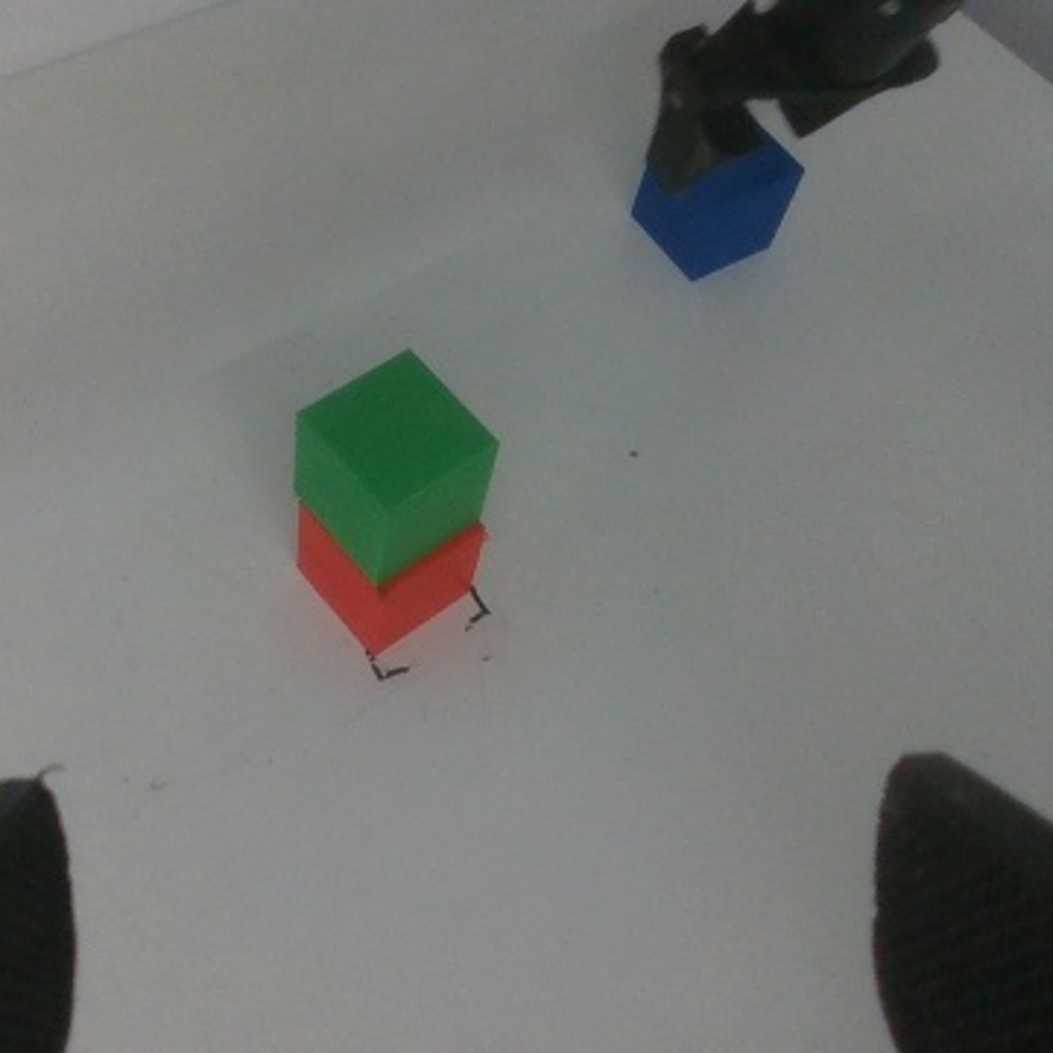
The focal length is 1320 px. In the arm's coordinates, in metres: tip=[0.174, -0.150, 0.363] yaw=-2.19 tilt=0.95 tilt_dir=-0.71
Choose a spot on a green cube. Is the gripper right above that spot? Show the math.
Green cube: at (396, 443)
Where the gripper would land: below the picture
Gap right in the picture: about 0.015 m
Gap up in the picture: about 0.218 m
Picture right, in the arm's axes = (cos(yaw), sin(yaw)) = (cos(-2.19), sin(-2.19)) = (-0.580, -0.814)
Picture up, in the arm's axes = (-sin(yaw), cos(yaw)) = (0.814, -0.580)
Move = gap right * picture right + gap up * picture up = 0.015 * (-0.580, -0.814) + 0.218 * (0.814, -0.580) = (0.169, -0.139) m
New position = tip + move = (0.174, -0.150) + (0.169, -0.139) = (0.343, -0.289) m
Distance to move = sqrt(0.169^2 + (-0.139)^2) = 0.219 m
Lined up (within 0.02 m)? 0.219 >= 0.02, so no
